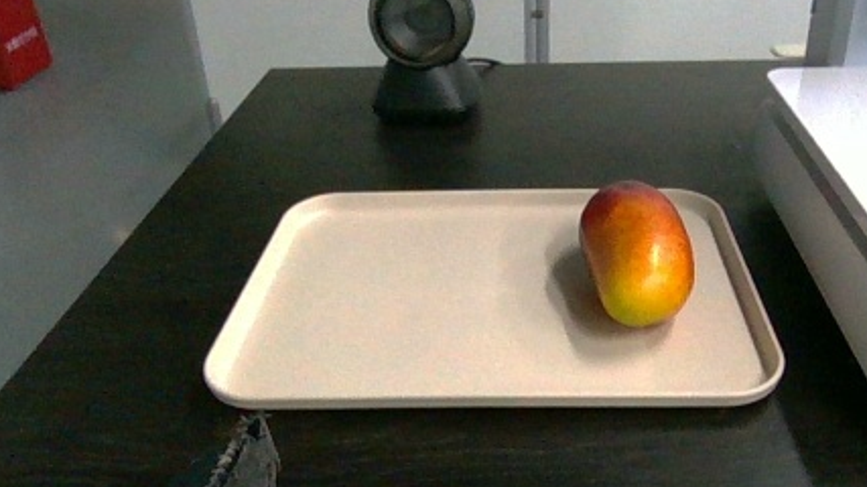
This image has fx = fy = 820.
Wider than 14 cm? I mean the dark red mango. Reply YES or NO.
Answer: NO.
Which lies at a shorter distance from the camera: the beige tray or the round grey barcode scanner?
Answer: The beige tray.
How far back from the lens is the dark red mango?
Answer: 44.3 cm.
